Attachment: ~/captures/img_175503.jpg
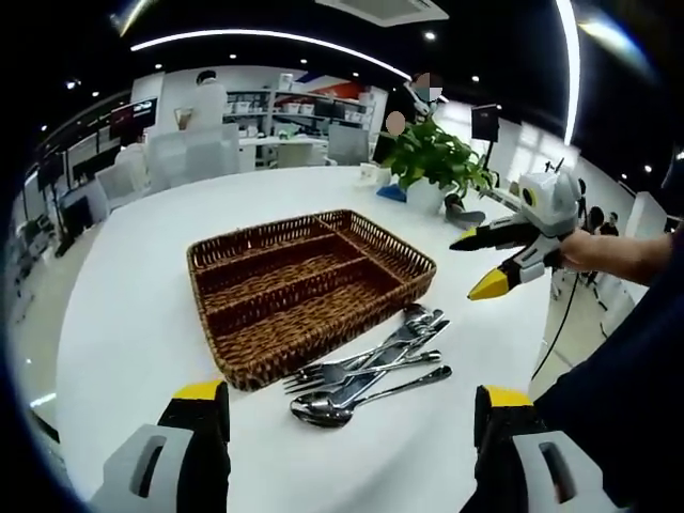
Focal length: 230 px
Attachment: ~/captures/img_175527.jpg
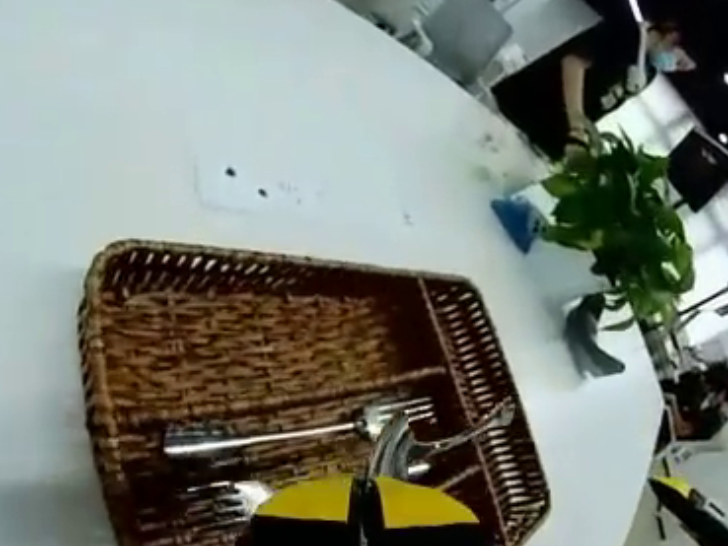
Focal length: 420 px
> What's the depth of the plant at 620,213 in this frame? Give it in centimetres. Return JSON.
{"value_cm": 55}
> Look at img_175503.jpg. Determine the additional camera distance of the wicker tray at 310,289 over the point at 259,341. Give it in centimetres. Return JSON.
{"value_cm": 6}
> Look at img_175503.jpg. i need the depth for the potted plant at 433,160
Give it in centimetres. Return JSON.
{"value_cm": 60}
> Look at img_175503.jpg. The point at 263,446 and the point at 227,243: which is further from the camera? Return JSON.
{"value": "point at 227,243"}
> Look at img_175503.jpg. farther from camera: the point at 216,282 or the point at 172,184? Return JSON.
{"value": "point at 172,184"}
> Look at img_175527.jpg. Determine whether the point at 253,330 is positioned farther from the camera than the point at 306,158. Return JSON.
{"value": false}
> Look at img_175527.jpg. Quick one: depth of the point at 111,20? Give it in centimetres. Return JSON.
{"value_cm": 29}
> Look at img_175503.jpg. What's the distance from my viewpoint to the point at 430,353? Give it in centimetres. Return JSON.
{"value_cm": 27}
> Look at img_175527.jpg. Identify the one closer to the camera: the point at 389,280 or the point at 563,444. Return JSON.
{"value": "point at 389,280"}
